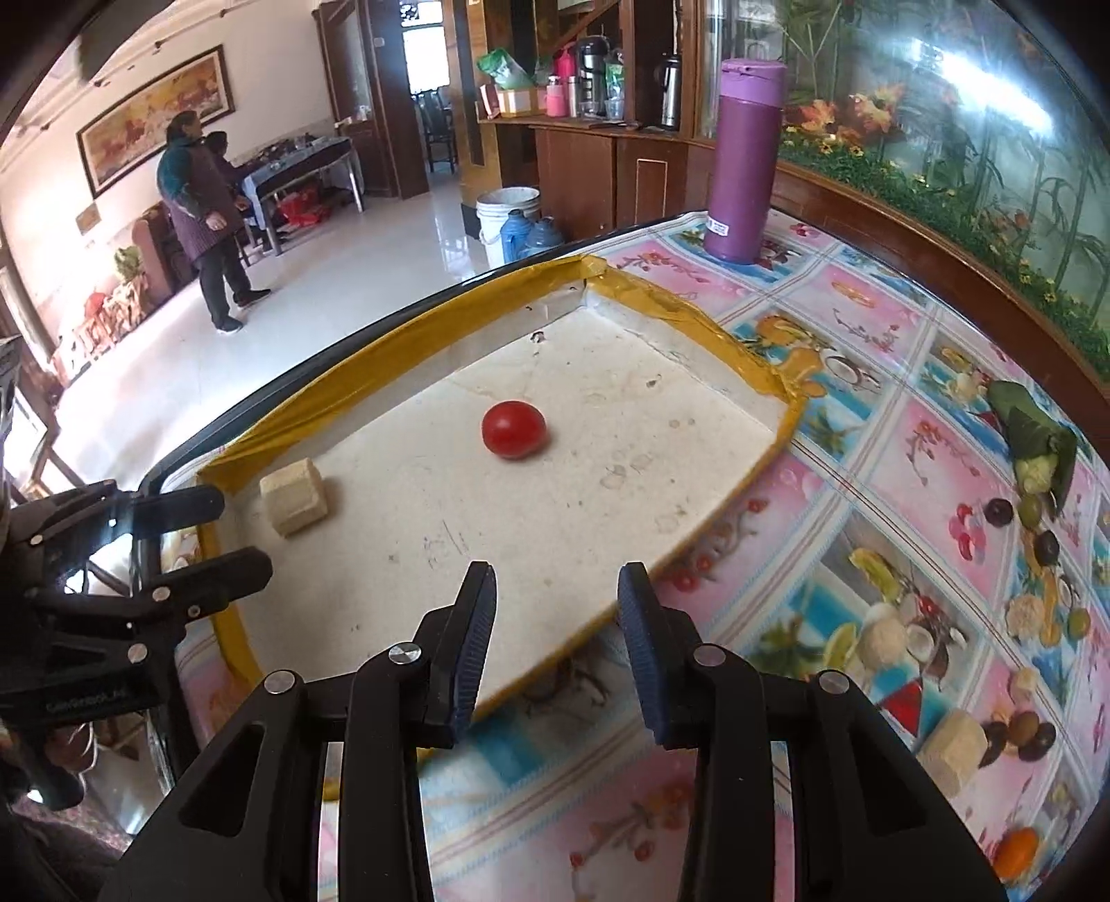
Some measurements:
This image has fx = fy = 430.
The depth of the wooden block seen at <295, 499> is 7.5 in.
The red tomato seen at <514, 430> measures 1.3 in across.
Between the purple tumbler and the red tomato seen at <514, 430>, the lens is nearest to the red tomato.
